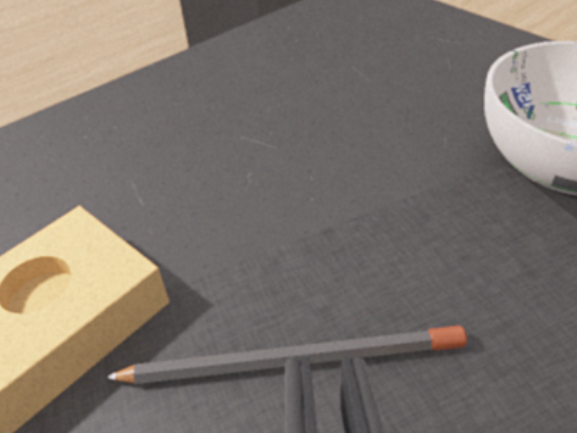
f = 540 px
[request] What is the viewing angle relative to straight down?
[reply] Approx. 45 degrees.
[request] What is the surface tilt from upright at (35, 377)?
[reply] Approx. 0 degrees.
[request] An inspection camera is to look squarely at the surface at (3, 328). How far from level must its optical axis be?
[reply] Approx. 90 degrees.
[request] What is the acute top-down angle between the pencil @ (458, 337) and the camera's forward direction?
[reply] Approx. 86 degrees.
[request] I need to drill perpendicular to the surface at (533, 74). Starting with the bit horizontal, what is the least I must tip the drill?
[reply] Approx. 16 degrees.
